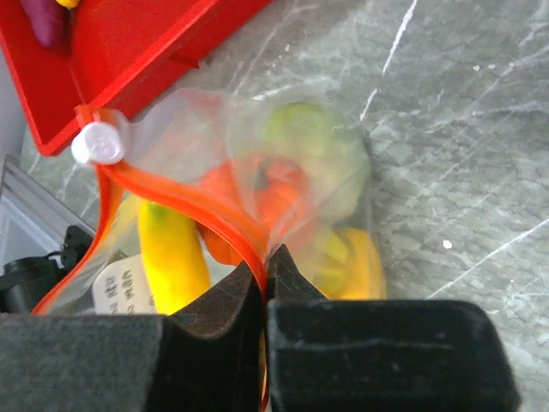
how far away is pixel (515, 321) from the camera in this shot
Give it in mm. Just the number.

293

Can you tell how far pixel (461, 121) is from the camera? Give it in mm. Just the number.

298

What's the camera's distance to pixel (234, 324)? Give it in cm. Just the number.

7.0

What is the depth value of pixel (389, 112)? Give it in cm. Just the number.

32.4

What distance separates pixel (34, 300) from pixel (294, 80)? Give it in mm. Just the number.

359

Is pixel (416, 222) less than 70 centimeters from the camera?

Yes.

